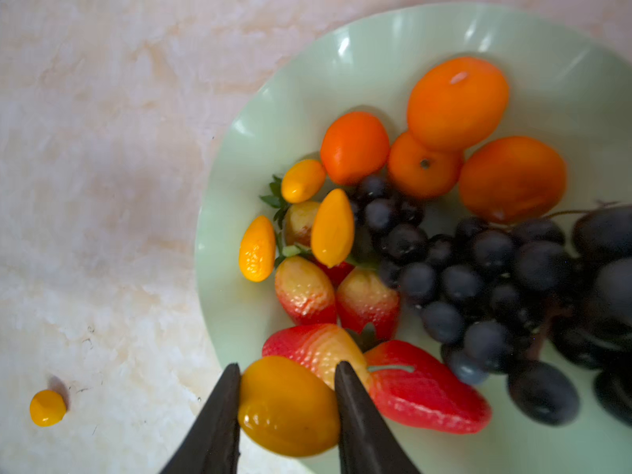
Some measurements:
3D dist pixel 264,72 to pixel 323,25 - 2.3 inches.
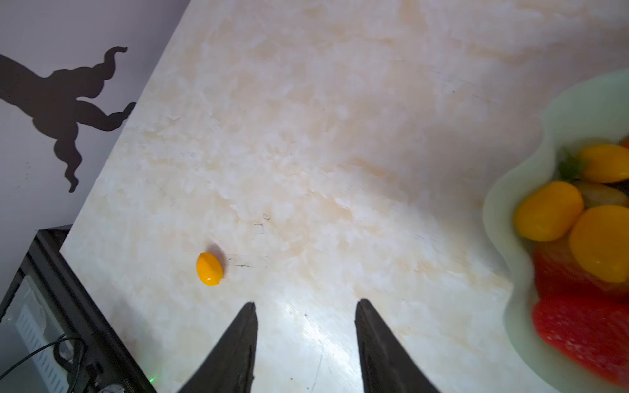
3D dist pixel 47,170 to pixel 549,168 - 24.2 inches.
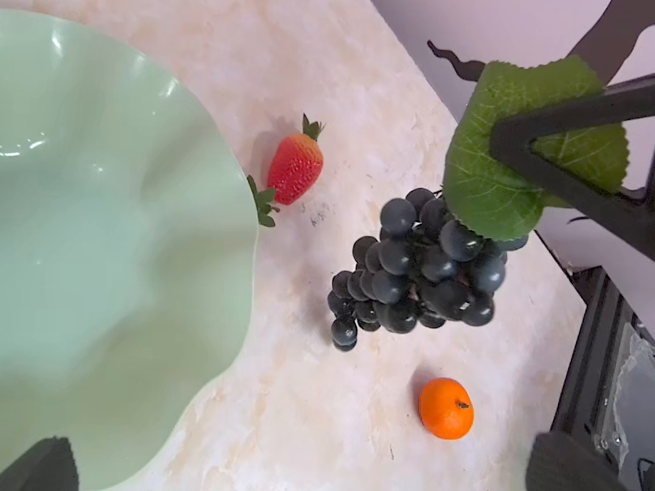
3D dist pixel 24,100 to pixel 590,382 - 23.0 inches.
